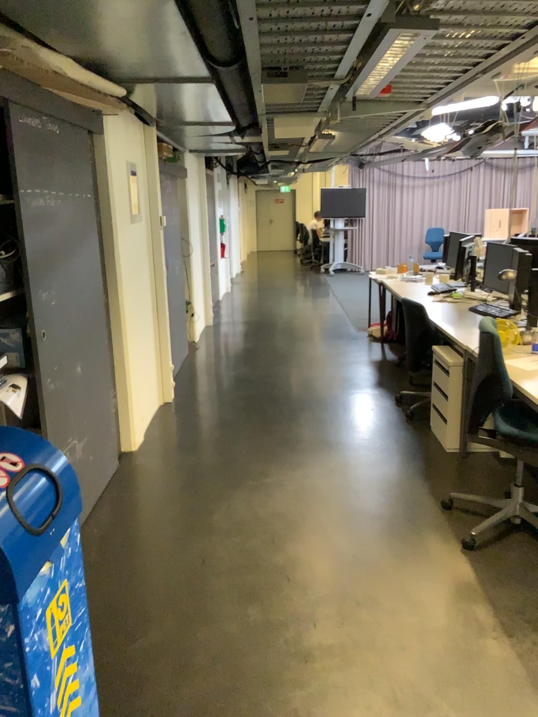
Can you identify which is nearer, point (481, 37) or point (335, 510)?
point (481, 37)

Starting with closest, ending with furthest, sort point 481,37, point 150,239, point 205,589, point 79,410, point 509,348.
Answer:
point 481,37 → point 205,589 → point 509,348 → point 79,410 → point 150,239

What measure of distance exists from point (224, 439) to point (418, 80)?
2546 millimetres

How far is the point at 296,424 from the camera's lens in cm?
449

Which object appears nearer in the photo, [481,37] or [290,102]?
[481,37]

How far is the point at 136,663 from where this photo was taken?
219 centimetres

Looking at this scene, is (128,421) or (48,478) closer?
(48,478)

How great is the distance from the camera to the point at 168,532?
3.06m

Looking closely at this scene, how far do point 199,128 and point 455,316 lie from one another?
2.54 metres

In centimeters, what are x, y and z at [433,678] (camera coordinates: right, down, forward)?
(56, 110, 211)

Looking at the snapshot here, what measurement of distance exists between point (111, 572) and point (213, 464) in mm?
1197

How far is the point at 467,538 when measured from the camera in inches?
116

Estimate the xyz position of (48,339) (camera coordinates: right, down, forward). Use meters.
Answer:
(-1.02, -0.09, 2.81)

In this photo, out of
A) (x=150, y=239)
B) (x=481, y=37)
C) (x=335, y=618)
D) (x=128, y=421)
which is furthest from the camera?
(x=150, y=239)

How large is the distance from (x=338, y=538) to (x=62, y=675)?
173cm

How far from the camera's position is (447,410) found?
3.85 meters

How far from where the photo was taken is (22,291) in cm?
274

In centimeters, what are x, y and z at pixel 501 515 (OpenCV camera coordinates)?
(110, 75, 291)

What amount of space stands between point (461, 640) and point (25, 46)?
8.95 ft

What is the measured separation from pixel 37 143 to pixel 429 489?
269 centimetres

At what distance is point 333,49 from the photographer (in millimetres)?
2097

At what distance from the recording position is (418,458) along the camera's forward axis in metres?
3.88

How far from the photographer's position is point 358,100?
308cm
